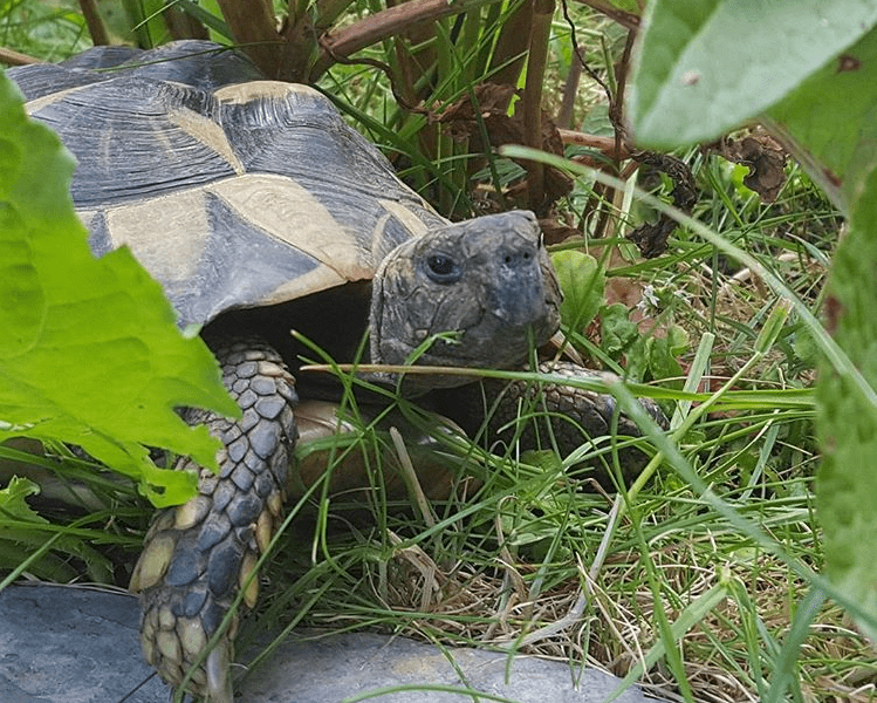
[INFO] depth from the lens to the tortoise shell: 43 cm.
